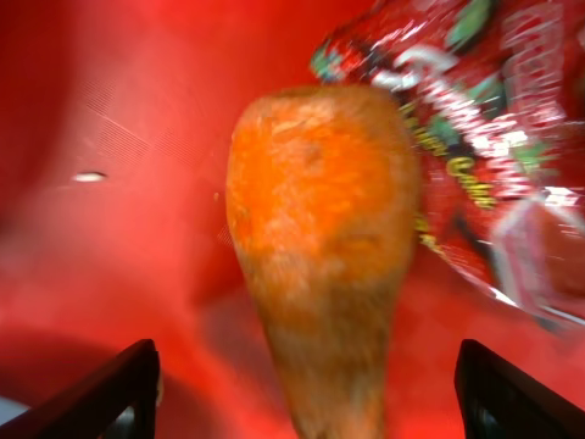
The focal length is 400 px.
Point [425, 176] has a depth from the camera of 0.09 m.
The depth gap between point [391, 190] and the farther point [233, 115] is 0.03 m.
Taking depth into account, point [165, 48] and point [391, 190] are 0.06 m apart.
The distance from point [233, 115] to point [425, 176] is 0.05 m.
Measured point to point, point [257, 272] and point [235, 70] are 0.05 m apart.
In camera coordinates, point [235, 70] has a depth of 0.09 m.
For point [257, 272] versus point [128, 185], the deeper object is point [128, 185].
